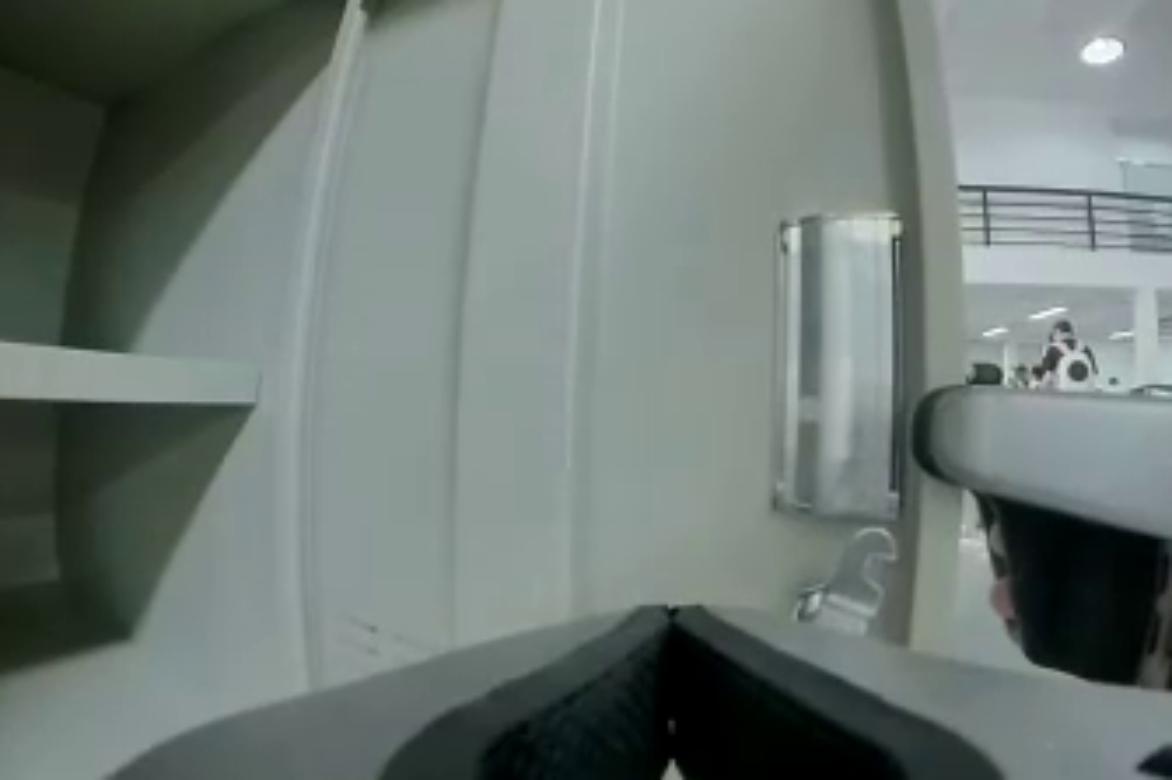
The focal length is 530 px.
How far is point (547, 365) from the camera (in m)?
0.169
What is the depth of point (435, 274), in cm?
20.2
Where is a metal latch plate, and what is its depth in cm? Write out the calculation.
Location: (841, 365)
Endpoints: (835, 515), (839, 214)
Span in the image = sqrt((839 - 835)**2 + (515 - 214)**2) = 301 px
Real span ~ 8.7 cm
Depth = focal length * real span / span in the image = 530 * 8.7 / 301 = 15.3 cm
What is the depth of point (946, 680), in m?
0.073
